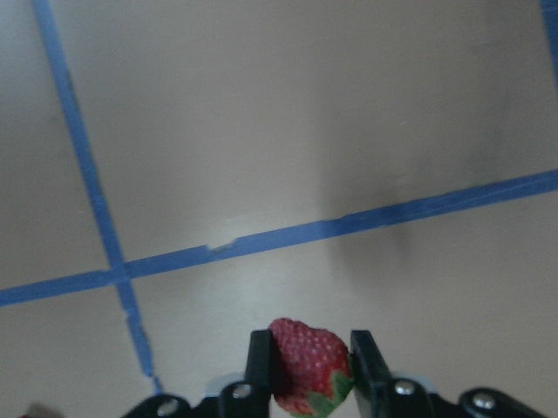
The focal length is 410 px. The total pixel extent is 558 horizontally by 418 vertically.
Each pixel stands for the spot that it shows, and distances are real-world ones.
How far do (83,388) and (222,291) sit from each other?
10.9cm

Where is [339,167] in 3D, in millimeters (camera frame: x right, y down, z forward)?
(30, -21, 203)

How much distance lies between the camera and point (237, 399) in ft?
0.359

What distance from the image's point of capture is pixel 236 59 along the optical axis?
0.664ft

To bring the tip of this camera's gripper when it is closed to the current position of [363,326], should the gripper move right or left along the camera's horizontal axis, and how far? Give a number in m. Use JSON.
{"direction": "right", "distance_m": 0.031}

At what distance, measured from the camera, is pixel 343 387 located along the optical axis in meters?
0.138

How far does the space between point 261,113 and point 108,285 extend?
5.08 inches

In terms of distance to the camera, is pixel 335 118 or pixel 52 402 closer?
pixel 335 118

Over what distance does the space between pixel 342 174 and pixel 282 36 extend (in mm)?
74

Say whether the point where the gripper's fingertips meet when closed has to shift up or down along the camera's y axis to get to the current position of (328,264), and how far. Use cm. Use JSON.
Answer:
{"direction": "up", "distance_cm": 3.0}

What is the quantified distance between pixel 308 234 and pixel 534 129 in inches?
4.65

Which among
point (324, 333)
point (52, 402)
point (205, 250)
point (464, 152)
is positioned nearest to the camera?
point (324, 333)

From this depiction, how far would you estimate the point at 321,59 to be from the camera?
0.197 meters

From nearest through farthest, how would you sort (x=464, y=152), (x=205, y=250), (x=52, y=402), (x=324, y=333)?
(x=324, y=333)
(x=464, y=152)
(x=205, y=250)
(x=52, y=402)

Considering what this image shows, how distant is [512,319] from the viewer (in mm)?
202

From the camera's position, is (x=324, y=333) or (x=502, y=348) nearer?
(x=324, y=333)

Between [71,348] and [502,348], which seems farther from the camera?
[71,348]

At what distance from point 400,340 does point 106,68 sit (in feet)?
0.688

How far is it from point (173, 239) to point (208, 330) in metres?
0.055

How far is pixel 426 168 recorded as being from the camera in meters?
0.198

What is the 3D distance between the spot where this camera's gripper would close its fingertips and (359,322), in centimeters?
6.1

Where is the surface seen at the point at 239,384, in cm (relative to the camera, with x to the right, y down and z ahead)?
(-1.2, 5.0, 11.5)

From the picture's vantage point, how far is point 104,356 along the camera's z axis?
0.236 metres

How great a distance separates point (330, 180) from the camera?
20.5 cm

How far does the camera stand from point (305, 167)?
20.5 cm

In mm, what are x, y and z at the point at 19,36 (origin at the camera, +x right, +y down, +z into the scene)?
(-140, -93, 215)

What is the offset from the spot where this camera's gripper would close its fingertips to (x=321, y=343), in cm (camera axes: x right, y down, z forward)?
(0.2, -1.0, -1.7)
